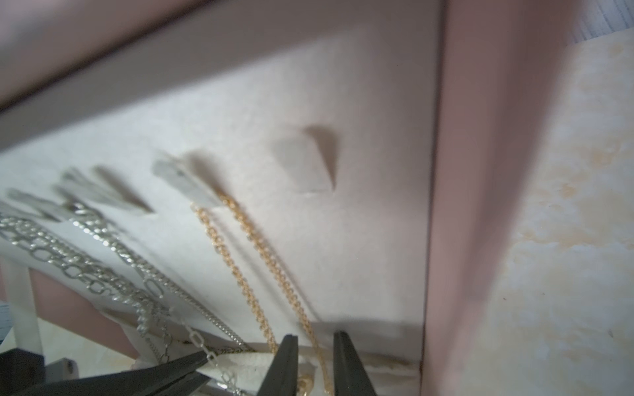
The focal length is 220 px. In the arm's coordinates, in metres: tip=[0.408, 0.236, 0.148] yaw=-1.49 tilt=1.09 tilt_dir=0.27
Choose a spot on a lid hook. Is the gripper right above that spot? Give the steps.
Lid hook: at (188, 181)
Spot straight below the gripper: (315, 337)
Gap right in the picture ≈ -0.007 m
Gap up in the picture ≈ 0.025 m
Picture right, in the arm's axes = (cos(yaw), sin(yaw)) = (cos(-1.49), sin(-1.49)) = (0.081, -0.997)
Picture up, in the arm's axes = (-sin(yaw), cos(yaw)) = (0.997, 0.081)
Move = gap right * picture right + gap up * picture up = -0.007 * (0.081, -0.997) + 0.025 * (0.997, 0.081) = (0.024, 0.009) m
Goal = tip + move = (0.408, 0.236) + (0.024, 0.009) = (0.432, 0.245) m
Length of the move = sqrt(0.024^2 + 0.009^2) = 0.026 m
Lined up (within 0.02 m)? 0.026 >= 0.02, so no
